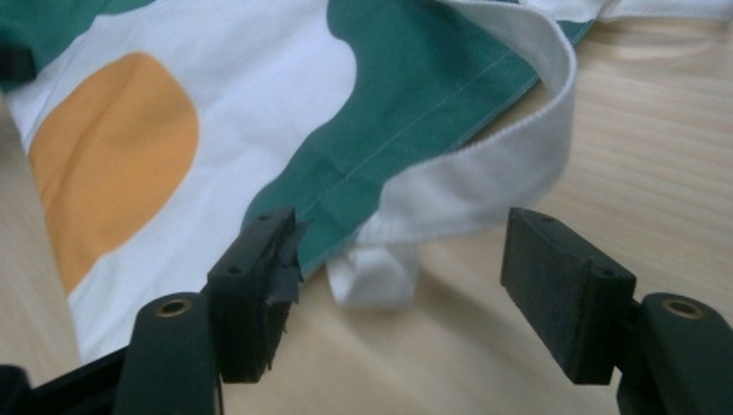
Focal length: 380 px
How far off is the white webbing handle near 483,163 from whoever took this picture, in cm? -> 10
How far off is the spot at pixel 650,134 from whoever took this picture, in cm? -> 16
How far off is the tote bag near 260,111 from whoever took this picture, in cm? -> 23
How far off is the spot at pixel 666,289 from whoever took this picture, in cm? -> 13
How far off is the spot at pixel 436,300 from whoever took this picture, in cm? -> 15
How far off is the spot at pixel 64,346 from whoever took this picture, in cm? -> 18
